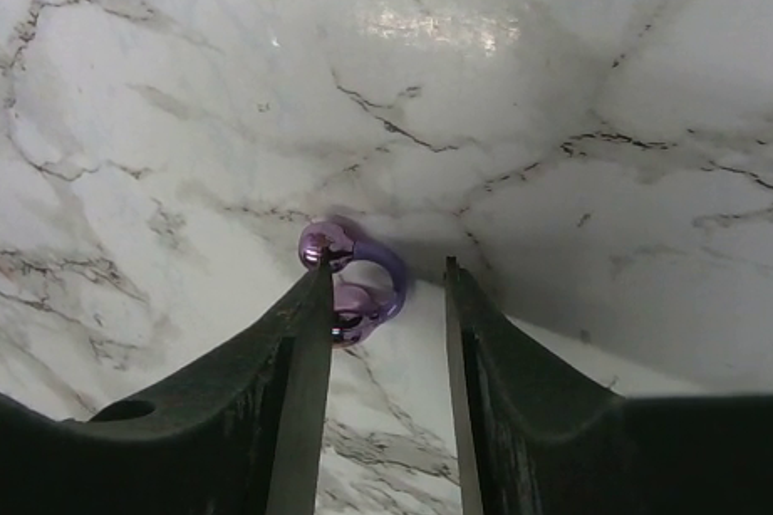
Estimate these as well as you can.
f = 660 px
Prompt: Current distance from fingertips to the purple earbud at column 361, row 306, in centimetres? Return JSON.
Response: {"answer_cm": 1.5}

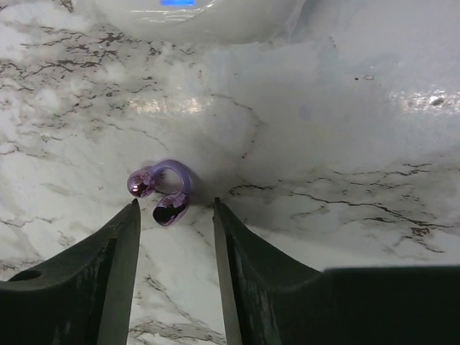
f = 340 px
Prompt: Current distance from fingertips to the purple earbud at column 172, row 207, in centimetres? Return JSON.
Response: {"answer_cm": 0.3}

